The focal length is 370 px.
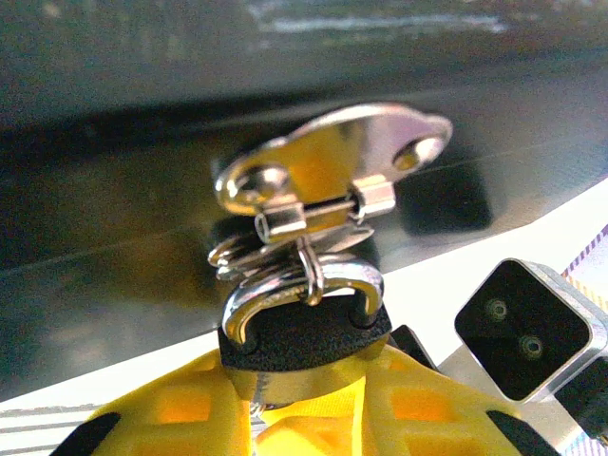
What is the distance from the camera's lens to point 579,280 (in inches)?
24.95

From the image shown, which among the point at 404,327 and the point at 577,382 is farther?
the point at 404,327

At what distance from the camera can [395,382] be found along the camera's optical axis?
72 millimetres

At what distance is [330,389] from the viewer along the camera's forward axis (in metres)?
0.081

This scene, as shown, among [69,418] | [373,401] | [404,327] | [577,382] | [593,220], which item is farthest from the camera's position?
[593,220]

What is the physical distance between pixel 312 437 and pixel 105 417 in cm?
5.8

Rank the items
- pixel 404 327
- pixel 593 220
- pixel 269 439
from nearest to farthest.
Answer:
pixel 269 439 < pixel 404 327 < pixel 593 220

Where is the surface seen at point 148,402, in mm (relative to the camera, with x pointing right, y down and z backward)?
(-27, 31, -66)

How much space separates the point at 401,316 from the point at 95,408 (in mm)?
330

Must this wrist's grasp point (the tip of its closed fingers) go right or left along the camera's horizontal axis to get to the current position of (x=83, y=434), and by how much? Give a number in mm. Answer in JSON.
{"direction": "left", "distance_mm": 34}

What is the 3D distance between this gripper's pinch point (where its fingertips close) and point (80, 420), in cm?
31.8

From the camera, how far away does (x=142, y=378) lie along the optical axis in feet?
1.053

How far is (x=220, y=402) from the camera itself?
0.066 m

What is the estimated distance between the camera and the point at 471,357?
169 millimetres

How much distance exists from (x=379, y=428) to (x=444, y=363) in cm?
14.0

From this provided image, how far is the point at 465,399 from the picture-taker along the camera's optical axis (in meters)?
0.066

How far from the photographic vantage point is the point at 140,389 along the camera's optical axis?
7.0 centimetres

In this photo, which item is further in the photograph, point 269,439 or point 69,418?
point 69,418

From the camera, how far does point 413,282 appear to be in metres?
0.417

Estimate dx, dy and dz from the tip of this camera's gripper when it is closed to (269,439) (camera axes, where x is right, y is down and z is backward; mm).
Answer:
(-9, 23, -9)

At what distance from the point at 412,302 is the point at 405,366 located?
383 mm

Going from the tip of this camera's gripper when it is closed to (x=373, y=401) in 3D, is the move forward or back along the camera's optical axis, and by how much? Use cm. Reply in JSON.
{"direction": "back", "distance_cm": 2.7}

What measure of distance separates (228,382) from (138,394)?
17 millimetres

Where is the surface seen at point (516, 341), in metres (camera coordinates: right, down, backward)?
(0.083, 0.043, -0.140)

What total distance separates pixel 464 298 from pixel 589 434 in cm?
38.8

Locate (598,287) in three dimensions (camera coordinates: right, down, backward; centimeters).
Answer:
(49.7, 9.6, -61.2)

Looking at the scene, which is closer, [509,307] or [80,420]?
[509,307]
